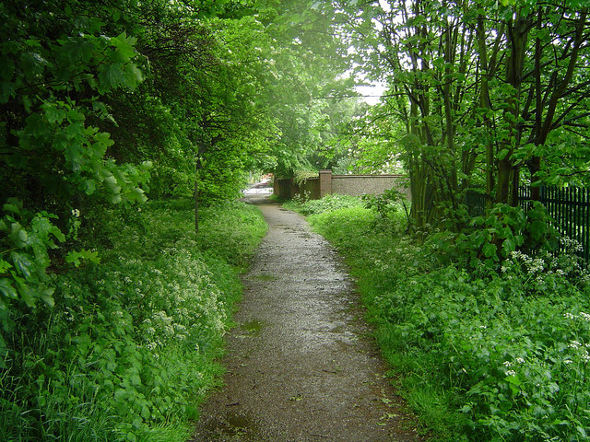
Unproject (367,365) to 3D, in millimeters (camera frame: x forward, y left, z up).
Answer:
(4930, -806, -1606)

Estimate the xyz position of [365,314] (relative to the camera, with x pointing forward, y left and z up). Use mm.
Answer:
(6582, -1048, -1391)

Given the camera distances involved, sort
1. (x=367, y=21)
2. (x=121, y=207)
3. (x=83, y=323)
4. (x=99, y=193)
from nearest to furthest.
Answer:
(x=99, y=193) → (x=83, y=323) → (x=121, y=207) → (x=367, y=21)

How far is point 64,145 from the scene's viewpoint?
2.68 m

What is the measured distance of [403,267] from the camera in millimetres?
7668

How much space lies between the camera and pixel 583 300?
5109 millimetres

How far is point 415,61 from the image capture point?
28.9 ft

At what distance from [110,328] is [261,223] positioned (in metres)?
13.6

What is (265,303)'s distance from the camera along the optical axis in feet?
24.0

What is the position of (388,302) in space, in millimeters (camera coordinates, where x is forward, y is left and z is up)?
(6164, -1302, -1136)

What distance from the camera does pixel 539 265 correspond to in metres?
5.77

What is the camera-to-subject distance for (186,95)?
7.05 m

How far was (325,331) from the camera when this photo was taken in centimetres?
598

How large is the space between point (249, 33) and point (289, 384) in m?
6.85

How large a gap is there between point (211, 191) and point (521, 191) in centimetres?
884

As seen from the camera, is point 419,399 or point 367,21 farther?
point 367,21

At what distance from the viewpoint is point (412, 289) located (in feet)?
20.7

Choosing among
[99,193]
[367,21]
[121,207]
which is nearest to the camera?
[99,193]

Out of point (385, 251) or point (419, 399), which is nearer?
point (419, 399)

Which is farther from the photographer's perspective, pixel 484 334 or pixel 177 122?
pixel 177 122

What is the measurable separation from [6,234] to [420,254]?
6425mm

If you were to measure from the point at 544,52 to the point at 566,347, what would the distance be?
586 cm

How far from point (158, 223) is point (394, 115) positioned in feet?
22.9
